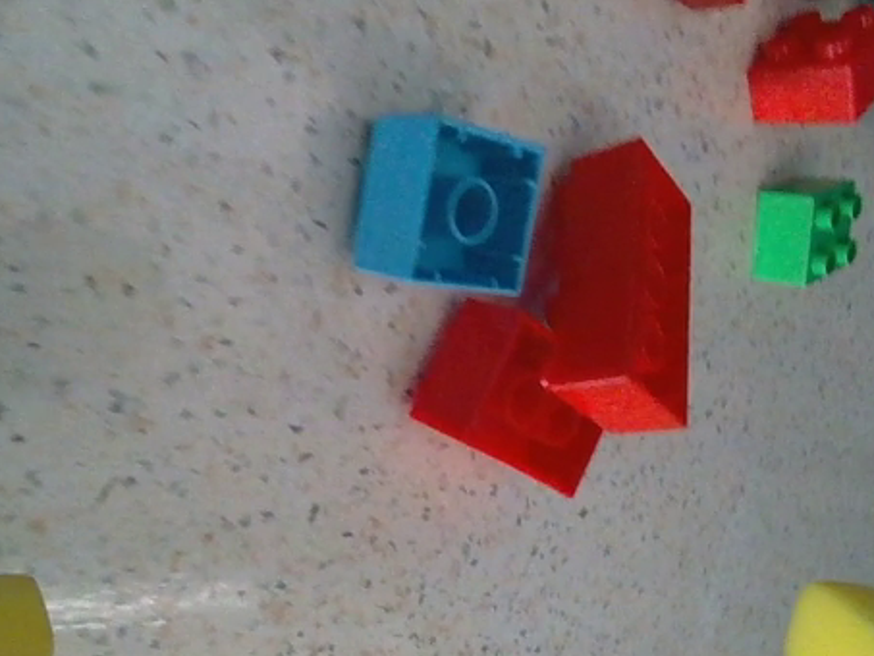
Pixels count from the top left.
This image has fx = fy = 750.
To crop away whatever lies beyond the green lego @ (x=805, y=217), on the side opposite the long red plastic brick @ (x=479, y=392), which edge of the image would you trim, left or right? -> Right
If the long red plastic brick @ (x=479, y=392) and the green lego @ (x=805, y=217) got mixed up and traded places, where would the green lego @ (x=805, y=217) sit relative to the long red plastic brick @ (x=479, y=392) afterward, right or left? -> Left
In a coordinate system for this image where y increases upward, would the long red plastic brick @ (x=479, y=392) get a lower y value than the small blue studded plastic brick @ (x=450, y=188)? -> Yes
